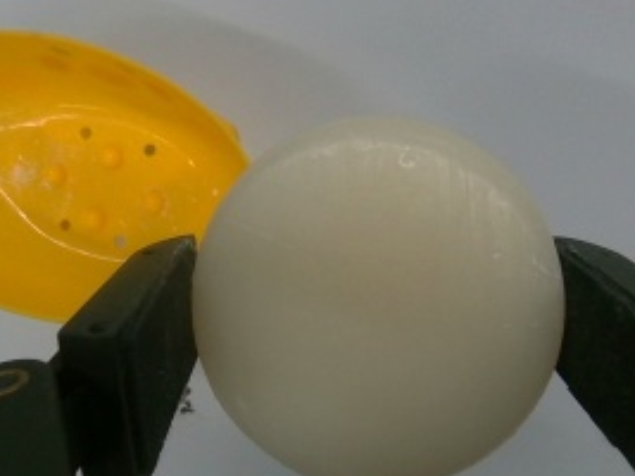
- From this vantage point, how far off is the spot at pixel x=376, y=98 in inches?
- 7.2 in
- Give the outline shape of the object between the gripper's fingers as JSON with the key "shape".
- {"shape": "round"}
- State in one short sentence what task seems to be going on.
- The gripper seems to be picking up or moving a round, pale object.
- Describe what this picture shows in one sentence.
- A black gripper holds a rounded, cream-white object above a pale surface, with a yellow plastic item with small holes lying to the left.
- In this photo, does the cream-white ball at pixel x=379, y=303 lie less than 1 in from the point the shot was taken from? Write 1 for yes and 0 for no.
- 0
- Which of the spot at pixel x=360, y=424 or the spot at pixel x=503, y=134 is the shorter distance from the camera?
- The spot at pixel x=360, y=424
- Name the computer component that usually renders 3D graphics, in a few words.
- The graphics card (GPU)
